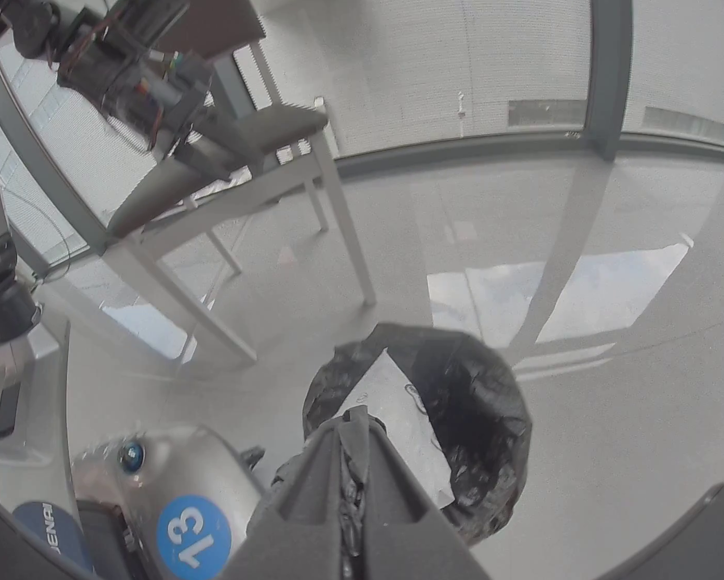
- range to point (x=400, y=178): 1015 millimetres
- range to point (x=317, y=208): 826 millimetres
- range to point (x=235, y=305): 760 millimetres
